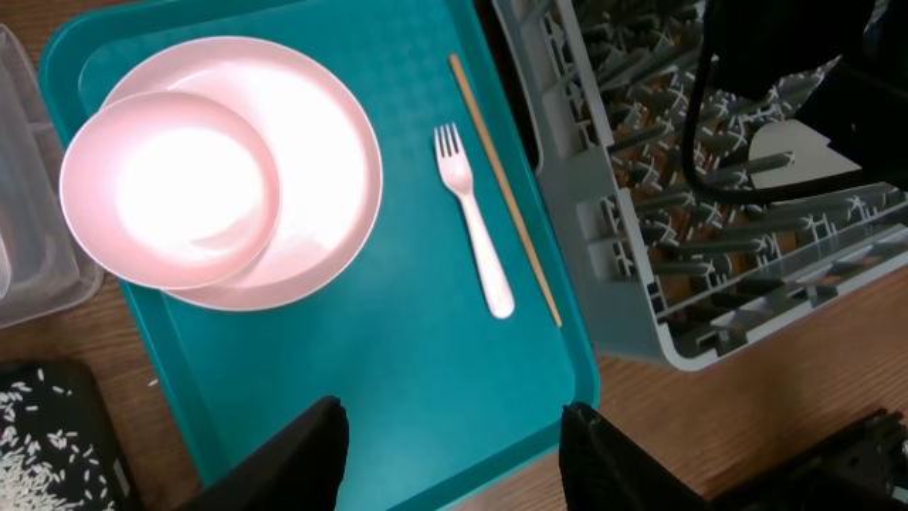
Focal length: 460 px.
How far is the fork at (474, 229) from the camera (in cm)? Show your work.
Real span ≈ 16.1 cm
Edge pixels: (440, 126), (504, 317)
Apparent span = √((504 - 440)² + (317 - 126)²) = 201 px
Distance from the camera = focal length × real span / apparent span = 460 × 16.1 / 201 = 36.8 cm
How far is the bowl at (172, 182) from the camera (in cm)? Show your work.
Real span ≈ 12.0 cm
Edge pixels: (170, 92), (170, 288)
Apparent span = 288 - 92 = 196 px
Distance from the camera = focal length × real span / apparent span = 460 × 12.0 / 196 = 28.2 cm
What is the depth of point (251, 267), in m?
0.325
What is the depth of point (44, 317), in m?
0.297
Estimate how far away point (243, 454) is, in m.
0.325
